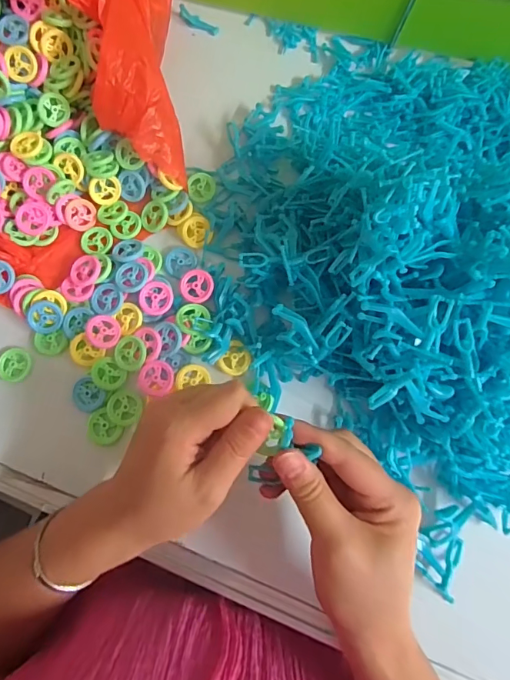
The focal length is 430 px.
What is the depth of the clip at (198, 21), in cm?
47.6
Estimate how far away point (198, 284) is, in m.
0.379
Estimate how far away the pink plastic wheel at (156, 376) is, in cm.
36.3
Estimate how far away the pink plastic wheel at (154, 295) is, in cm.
37.9
